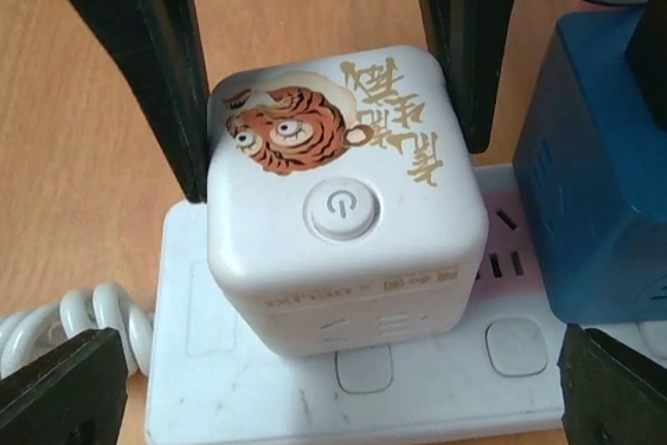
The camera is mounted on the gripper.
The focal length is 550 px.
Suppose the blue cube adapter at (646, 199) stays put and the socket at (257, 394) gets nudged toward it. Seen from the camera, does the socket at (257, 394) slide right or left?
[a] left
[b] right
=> [b]
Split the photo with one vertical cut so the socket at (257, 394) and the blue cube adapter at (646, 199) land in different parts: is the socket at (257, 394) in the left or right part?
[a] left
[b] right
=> [a]
